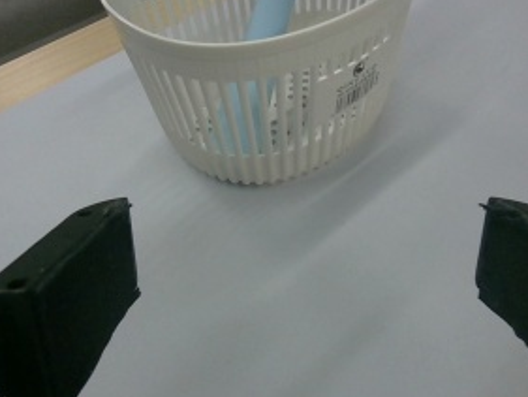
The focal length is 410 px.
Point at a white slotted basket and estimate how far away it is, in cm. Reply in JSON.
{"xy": [314, 72], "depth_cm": 17.6}
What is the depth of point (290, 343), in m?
0.19
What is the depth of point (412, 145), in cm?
25.8
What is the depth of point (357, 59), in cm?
18.7
